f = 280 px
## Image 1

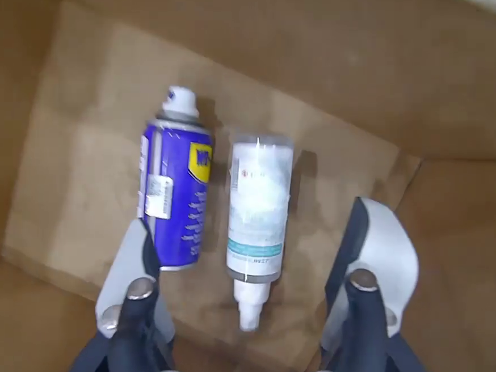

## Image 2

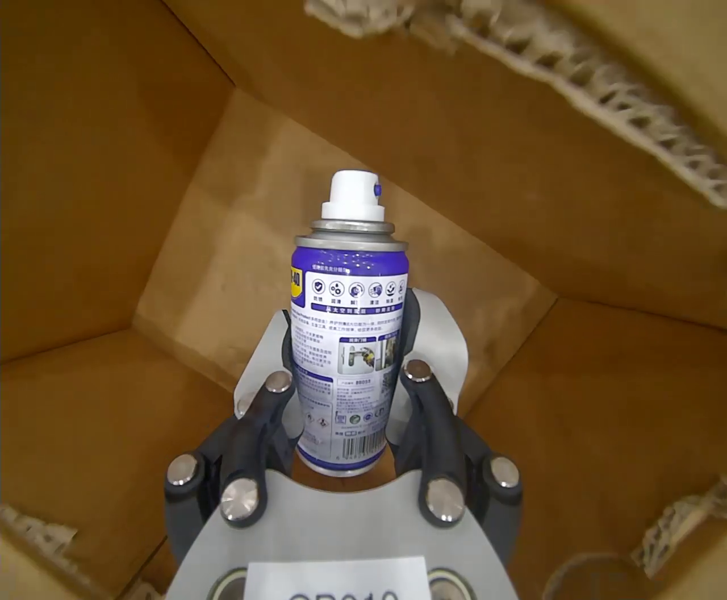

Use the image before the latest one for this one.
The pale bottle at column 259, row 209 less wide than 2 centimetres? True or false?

false

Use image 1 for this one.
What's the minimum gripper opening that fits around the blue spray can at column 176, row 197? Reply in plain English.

Close to 4.4 centimetres.

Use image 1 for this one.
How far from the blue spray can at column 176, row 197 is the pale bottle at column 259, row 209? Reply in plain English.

roughly 5.4 centimetres

